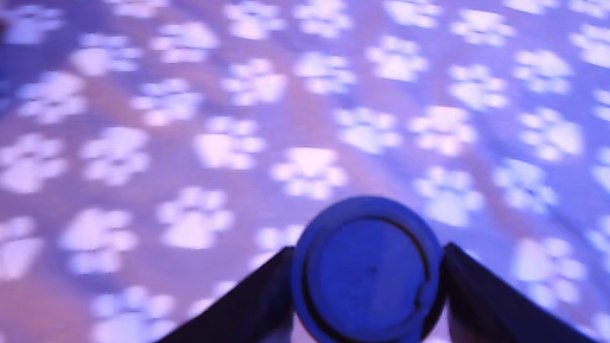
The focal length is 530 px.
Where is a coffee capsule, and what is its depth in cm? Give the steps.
Location: (367, 278)
Edges: (291, 278), (439, 278)
Span in pixels = 439 - 291 = 148 px
True span ~ 3.3 cm
Depth = focal length * true span / span in pixels = 530 * 3.3 / 148 = 11.8 cm
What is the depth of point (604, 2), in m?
0.34
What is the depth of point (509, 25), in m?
0.33
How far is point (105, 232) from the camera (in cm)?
25.3
